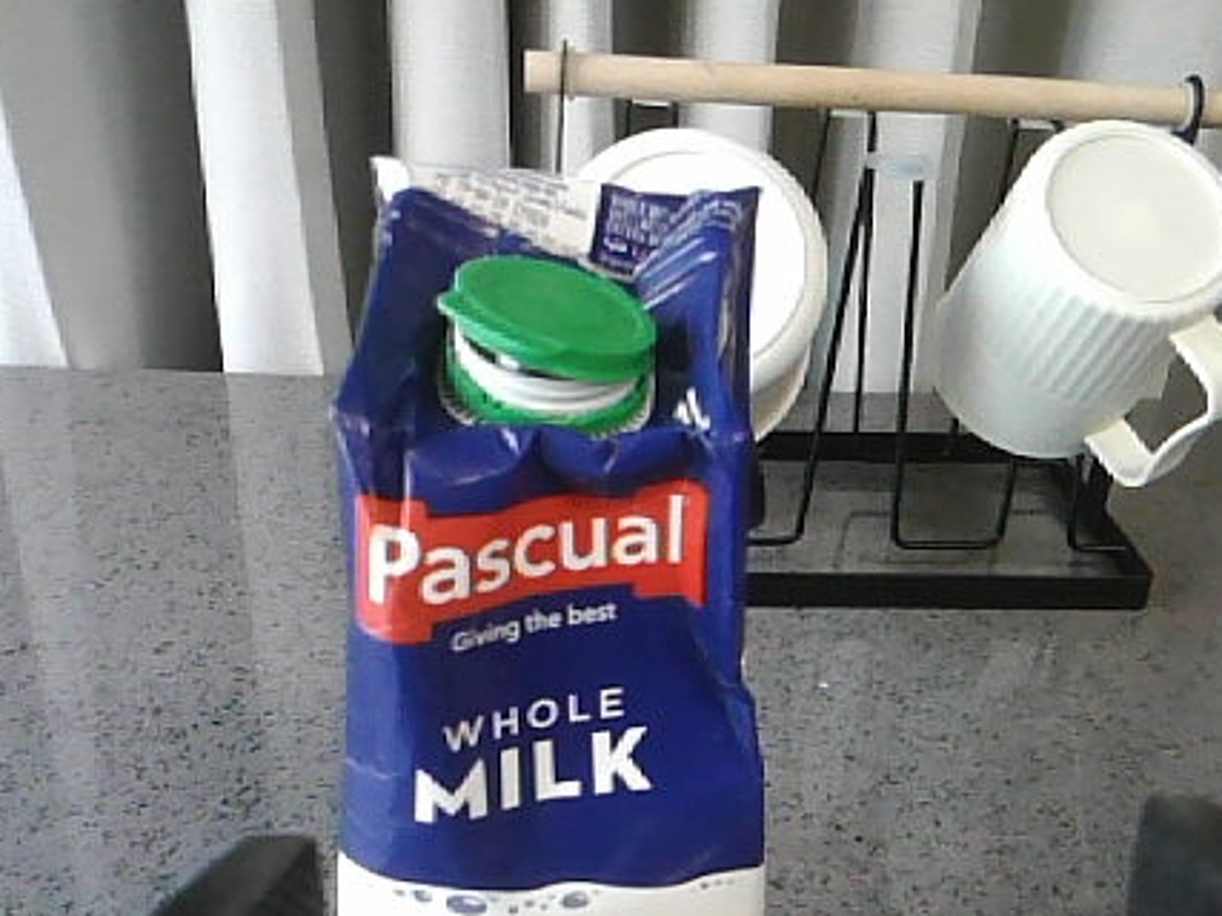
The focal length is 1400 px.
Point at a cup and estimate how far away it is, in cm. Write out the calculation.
Pixel: (1111, 250)
Edges: (1027, 456), (1212, 163)
Span in the image = √((1212 − 1027)² + (456 − 163)²) = 347 px
Real span ≈ 11.5 cm
Distance = focal length × real span ÷ span in the image = 1400 × 11.5 ÷ 347 = 46.4 cm
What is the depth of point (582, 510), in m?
0.202
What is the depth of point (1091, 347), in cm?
44.5
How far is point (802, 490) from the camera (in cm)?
55.9
